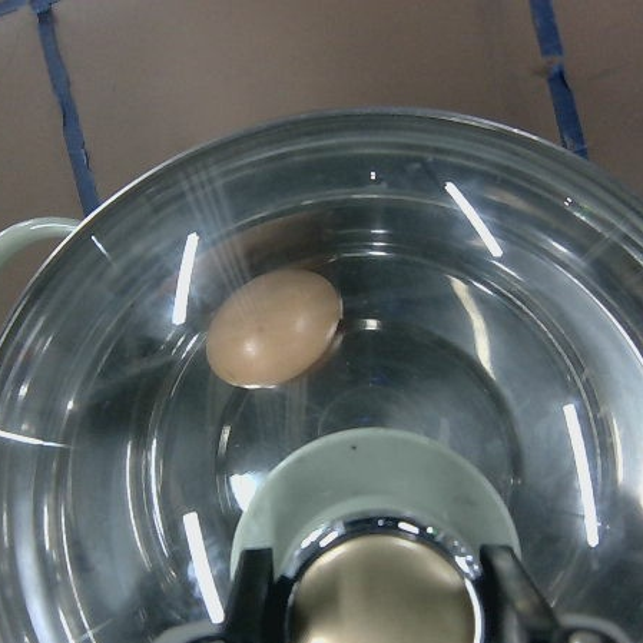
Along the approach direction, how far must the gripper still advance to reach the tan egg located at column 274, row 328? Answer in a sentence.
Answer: The approach-axis offset between the TCP and the tan egg located at column 274, row 328 is 10.4 cm.
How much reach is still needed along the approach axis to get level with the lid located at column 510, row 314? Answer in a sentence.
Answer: In the gripper's forward direction, the gap from the tips to the lid located at column 510, row 314 measures 8.5 cm.
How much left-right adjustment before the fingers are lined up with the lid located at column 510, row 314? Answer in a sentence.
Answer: Centering the tool tip on the lid located at column 510, row 314 calls for a sideways translation of 5.4 cm right.
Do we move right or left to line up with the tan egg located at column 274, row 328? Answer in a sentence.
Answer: The tan egg located at column 274, row 328 lies to the gripper's left.
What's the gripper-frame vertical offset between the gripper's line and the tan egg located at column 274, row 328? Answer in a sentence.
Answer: In the gripper's frame, the tan egg located at column 274, row 328 sits relative to its pointing line, up or down, at 5.5 cm up.
